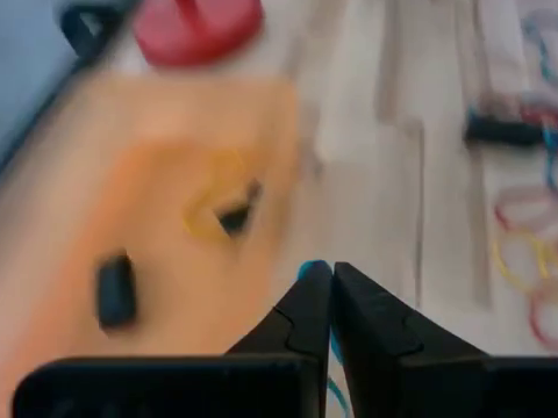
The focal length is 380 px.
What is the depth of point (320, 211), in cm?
28.6
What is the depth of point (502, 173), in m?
0.281
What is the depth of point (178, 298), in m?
0.263
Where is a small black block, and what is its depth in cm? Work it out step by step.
Position in the image: (116, 283)
Edges: (116, 256), (116, 326)
Size in the image = 326 - 256 = 70 px
Physical size ~ 5.0 cm
Depth = focal length * physical size / size in the image = 380 * 5.0 / 70 = 27.1 cm
